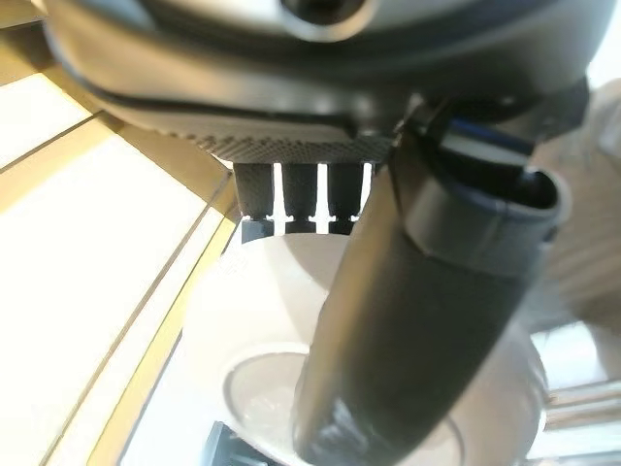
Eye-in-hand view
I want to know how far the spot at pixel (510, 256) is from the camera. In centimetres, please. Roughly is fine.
5 cm
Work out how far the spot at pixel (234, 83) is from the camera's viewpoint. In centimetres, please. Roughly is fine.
5 cm
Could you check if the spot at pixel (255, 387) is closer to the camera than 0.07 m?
nope
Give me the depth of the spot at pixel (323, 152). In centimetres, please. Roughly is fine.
8 cm
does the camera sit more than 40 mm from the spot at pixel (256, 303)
yep
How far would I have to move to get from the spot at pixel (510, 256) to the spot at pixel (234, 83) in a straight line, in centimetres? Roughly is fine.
5 cm
